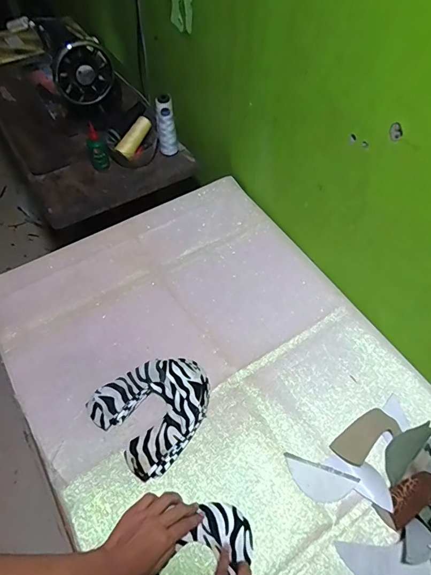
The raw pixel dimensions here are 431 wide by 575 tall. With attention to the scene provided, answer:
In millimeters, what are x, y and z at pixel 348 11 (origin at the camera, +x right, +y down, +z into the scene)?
(176, -364, 517)

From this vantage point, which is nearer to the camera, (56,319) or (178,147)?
(56,319)

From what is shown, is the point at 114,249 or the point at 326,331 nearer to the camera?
the point at 326,331

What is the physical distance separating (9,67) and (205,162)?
69.4 cm

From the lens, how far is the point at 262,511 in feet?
1.863

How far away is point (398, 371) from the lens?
0.685 metres

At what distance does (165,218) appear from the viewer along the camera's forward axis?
876 mm

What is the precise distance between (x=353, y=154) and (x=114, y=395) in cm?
53.5

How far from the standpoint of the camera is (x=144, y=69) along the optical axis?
1.117 metres

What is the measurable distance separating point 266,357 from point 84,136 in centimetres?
73.2

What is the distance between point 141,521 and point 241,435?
0.645 ft

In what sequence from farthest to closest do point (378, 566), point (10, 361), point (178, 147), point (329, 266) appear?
point (178, 147)
point (329, 266)
point (10, 361)
point (378, 566)

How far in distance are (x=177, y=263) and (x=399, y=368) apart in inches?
18.30

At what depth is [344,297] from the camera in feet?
2.531

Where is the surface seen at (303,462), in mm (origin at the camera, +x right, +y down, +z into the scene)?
(136, 271, 607)

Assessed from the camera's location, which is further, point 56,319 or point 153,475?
point 56,319

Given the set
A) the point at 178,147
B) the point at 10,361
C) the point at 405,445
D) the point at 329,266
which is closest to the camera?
the point at 405,445

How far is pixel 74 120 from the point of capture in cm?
101.6

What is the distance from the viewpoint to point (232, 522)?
1.835 feet

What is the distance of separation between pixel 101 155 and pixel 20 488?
1.102 metres

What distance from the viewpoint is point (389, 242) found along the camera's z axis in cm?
62.9

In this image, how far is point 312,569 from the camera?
0.535 metres

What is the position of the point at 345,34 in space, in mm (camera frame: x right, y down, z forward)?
(177, -346, 535)
